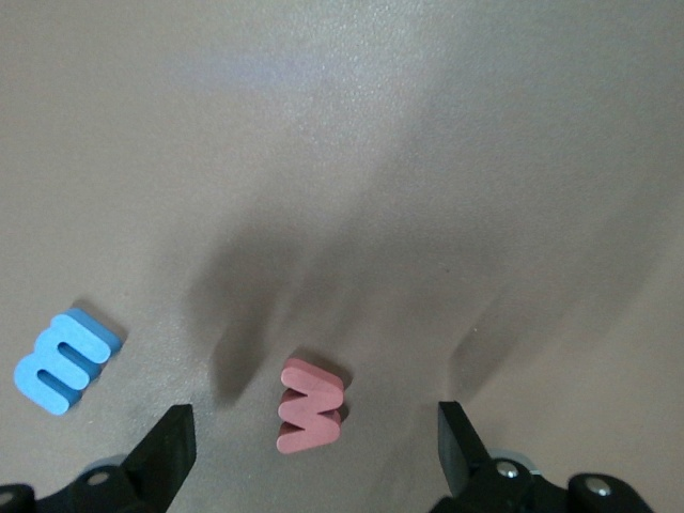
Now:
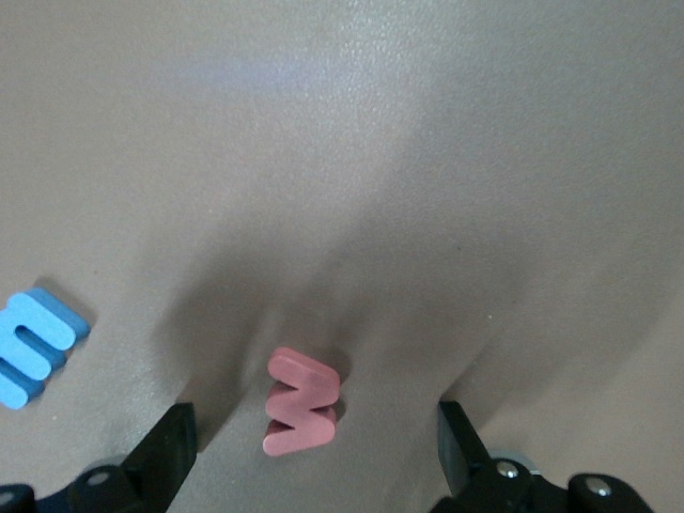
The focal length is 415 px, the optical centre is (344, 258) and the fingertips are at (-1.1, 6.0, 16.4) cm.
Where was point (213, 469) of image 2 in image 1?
[231, 466]
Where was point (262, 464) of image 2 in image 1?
[275, 460]
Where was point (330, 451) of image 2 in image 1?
[336, 449]
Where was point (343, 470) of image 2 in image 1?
[347, 465]
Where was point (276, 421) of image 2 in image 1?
[287, 423]
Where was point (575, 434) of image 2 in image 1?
[554, 417]
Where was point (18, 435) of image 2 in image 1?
[59, 438]
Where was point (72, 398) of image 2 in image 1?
[106, 404]
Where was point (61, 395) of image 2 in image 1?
[96, 402]
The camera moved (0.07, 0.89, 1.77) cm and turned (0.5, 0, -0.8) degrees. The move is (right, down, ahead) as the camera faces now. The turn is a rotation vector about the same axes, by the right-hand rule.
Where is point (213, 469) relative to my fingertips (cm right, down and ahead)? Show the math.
In image 1: (231, 466)
Lens distortion: small
Corrected for the turn = (231, 466) rotated by (-0.5, 0, 0.8) degrees = (228, 469)
Parallax in x = 228 - 213 = 15 px
Pixels from centre = 228 - 344 = -116 px
Depth = (focal length × move right - pixels from centre × move ahead) / parallax = (415 × 0.07 - (-116) × 1.77) / 15 = (29.05 - (-205.32)) / 15 = 234.37 / 15 = 15.6 cm
Right of the camera = (x - centre x) × depth / focal length = (213 - 344) × 15.6 / 415 = -4.9 cm
Down from the camera = (y - centre y) × depth / focal length = (469 - 258) × 15.6 / 415 = 7.9 cm
From the fingertips = (right, down, depth) - fingertips = (-4.9, 7.9, 15.6) - (-1.1, 6.0, 16.4) = (-3.8, 1.9, -0.8) cm
If I closed now, would that point be between the fingertips? no
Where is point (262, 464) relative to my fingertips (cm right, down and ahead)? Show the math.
In image 1: (275, 460)
Lens distortion: small
Corrected for the turn = (275, 460) rotated by (-0.5, 0, 0.8) degrees = (272, 464)
Parallax in x = 272 - 262 = 10 px
Pixels from centre = 272 - 344 = -72 px
Depth = (focal length × move right - pixels from centre × move ahead) / parallax = (415 × 0.07 - (-72) × 1.77) / 10 = (29.05 - (-127.44)) / 10 = 156.49 / 10 = 15.6 cm
Right of the camera = (x - centre x) × depth / focal length = (262 - 344) × 15.6 / 415 = -3.1 cm
Down from the camera = (y - centre y) × depth / focal length = (464 - 258) × 15.6 / 415 = 7.7 cm
From the fingertips = (right, down, depth) - fingertips = (-3.1, 7.7, 15.6) - (-1.1, 6.0, 16.4) = (-2.0, 1.7, -0.8) cm
If I closed now, would that point be between the fingertips? maybe
